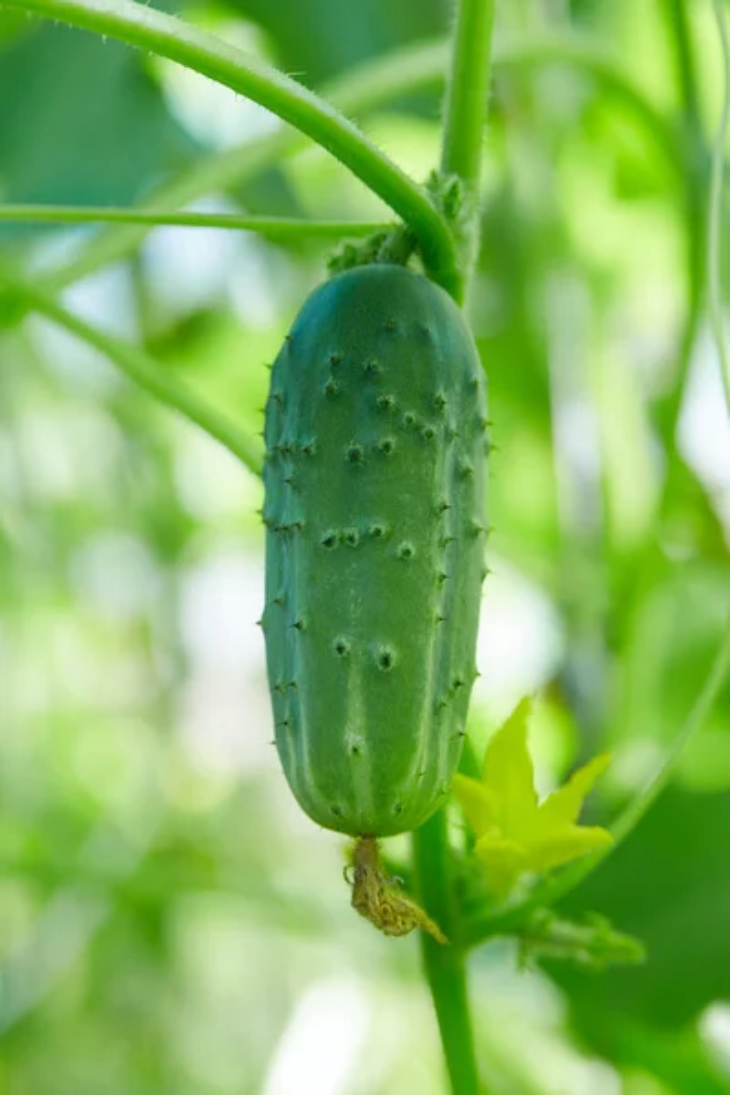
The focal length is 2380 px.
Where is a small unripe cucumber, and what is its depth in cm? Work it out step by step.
Position in the image: (373, 550)
Opposite edges: (367, 829), (378, 265)
Apparent size = sqrt((378 - 367)**2 + (829 - 265)**2) = 564 px
Real size ~ 9.6 cm
Distance = focal length * real size / apparent size = 2380 * 9.6 / 564 = 40.5 cm
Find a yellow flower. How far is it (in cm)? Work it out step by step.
Position in the image: (522, 811)
Opposite edges: (500, 729), (542, 871)
Apparent size = sqrt((542 - 500)**2 + (871 - 729)**2) = 148 px
Real size ~ 2.8 cm
Distance = focal length * real size / apparent size = 2380 * 2.8 / 148 = 45.0 cm
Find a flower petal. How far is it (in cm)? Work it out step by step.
Position in the image: (511, 772)
Opposite edges: (513, 836), (515, 709)
Apparent size = sqrt((515 - 513)**2 + (836 - 709)**2) = 127 px
Real size ~ 2.4 cm
Distance = focal length * real size / apparent size = 2380 * 2.4 / 127 = 45.0 cm
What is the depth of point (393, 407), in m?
0.41
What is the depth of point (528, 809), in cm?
44.8
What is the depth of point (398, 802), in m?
0.40
